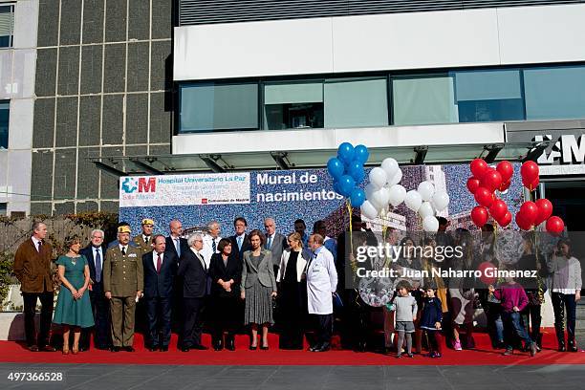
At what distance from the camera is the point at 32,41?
56.7ft

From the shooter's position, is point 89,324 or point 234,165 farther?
point 234,165

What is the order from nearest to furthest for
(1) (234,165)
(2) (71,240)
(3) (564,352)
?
(3) (564,352)
(1) (234,165)
(2) (71,240)

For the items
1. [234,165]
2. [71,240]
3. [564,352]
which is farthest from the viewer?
[71,240]

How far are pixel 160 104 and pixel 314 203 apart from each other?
23.6ft

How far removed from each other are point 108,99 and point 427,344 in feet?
38.5

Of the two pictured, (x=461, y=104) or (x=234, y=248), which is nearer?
(x=234, y=248)

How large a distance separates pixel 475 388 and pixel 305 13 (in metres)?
12.1

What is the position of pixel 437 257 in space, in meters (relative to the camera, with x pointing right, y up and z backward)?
(2.28, -0.99, -9.23)

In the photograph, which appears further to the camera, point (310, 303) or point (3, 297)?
point (3, 297)

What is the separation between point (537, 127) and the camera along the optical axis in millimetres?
14836

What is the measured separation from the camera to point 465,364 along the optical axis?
25.7ft

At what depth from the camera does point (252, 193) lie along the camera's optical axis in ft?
37.2

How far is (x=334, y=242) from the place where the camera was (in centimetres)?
1030

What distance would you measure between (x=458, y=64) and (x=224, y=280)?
928 centimetres

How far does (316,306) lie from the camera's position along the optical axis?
29.8ft

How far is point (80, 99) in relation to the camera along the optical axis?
16766 mm

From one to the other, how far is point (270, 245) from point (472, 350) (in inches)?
146

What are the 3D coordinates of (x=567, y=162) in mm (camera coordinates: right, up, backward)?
(6804, 793, -14492)

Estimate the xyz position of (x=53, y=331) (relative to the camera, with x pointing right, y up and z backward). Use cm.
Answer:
(-407, -231, -995)

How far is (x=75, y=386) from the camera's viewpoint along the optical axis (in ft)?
21.7

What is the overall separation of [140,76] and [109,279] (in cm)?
862

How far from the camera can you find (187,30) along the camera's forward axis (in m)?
16.2
